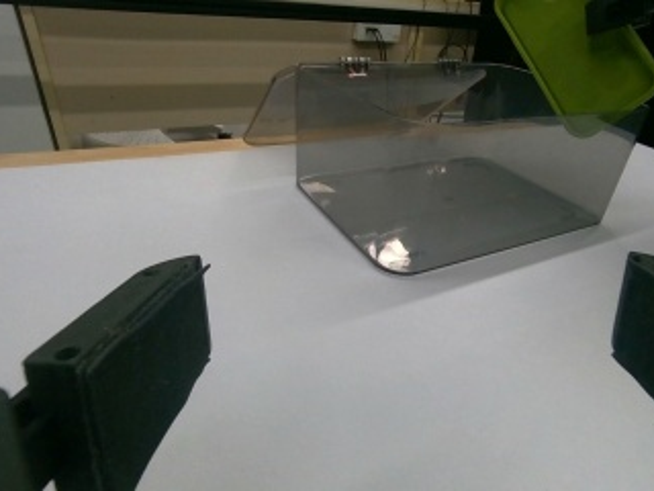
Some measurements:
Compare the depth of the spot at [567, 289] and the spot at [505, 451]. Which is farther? the spot at [567, 289]
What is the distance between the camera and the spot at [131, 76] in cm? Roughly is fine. approximately 130 centimeters
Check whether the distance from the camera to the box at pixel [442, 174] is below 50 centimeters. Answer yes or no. yes
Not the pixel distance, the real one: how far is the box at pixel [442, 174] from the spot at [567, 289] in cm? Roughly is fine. approximately 12 centimeters
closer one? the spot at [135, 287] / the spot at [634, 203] the spot at [135, 287]
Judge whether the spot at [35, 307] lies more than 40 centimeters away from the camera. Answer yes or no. no
